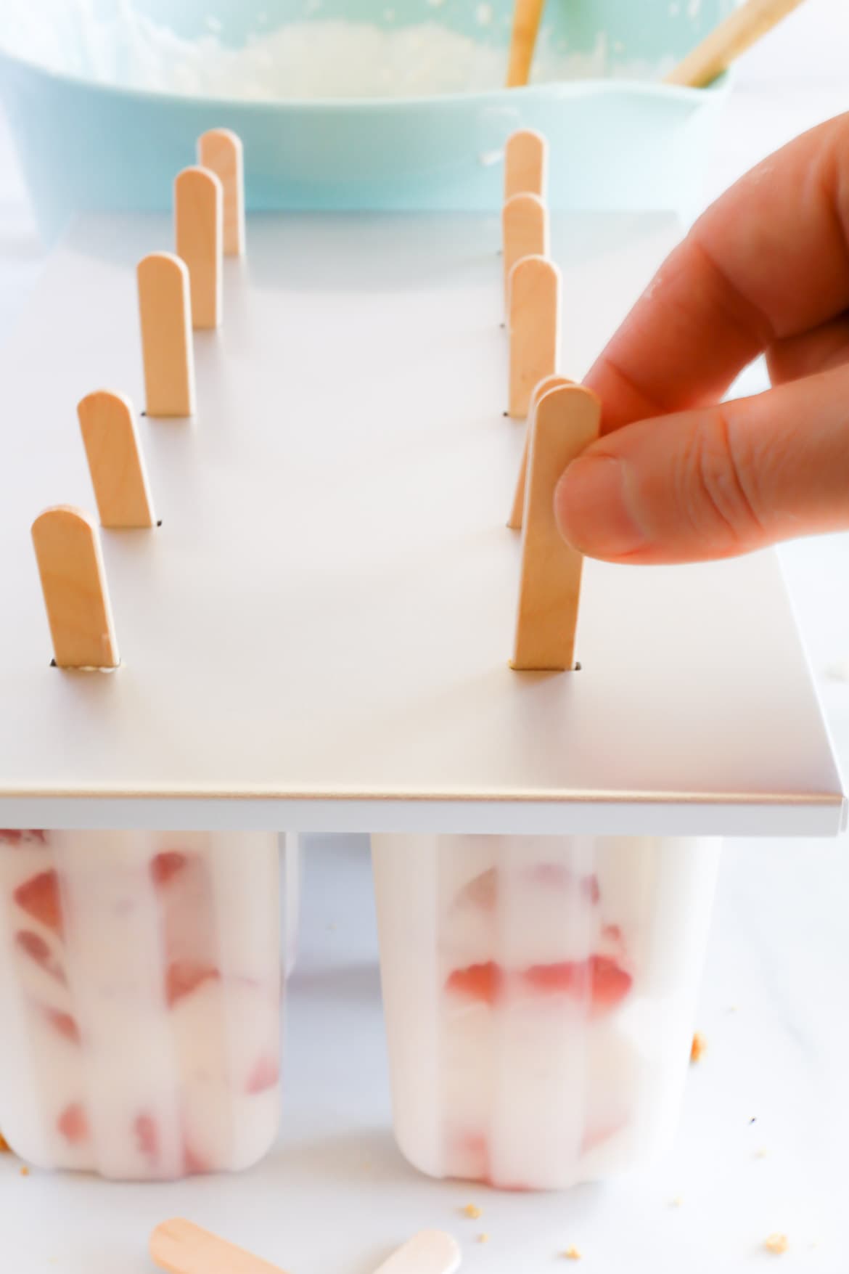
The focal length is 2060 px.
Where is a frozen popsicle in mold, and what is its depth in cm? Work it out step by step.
Location: (538, 999)
Edge pixels: (498, 1185), (574, 838)
Apparent span = sqrt((574 - 498)^2 + (1185 - 838)^2) = 355 px
True span: about 6.2 cm
Depth = focal length * true span / apparent span = 2060 * 6.2 / 355 = 36.0 cm
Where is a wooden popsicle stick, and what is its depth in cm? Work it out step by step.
Location: (543, 538)
Edge pixels: (538, 671), (564, 385)
Apparent span = sqrt((564 - 538)^2 + (671 - 385)^2) = 287 px
True span: about 4.5 cm
Depth = focal length * true span / apparent span = 2060 * 4.5 / 287 = 32.3 cm
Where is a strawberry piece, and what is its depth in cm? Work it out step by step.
Location: (582, 980)
Edge pixels: (522, 975), (630, 985)
Apparent span = sqrt((630 - 522)^2 + (985 - 975)^2) = 108 px
True span: about 1.9 cm
Depth = focal length * true span / apparent span = 2060 * 1.9 / 108 = 36.2 cm
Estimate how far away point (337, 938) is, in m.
0.443
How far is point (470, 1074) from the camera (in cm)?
36.9
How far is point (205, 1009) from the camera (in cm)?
36.1
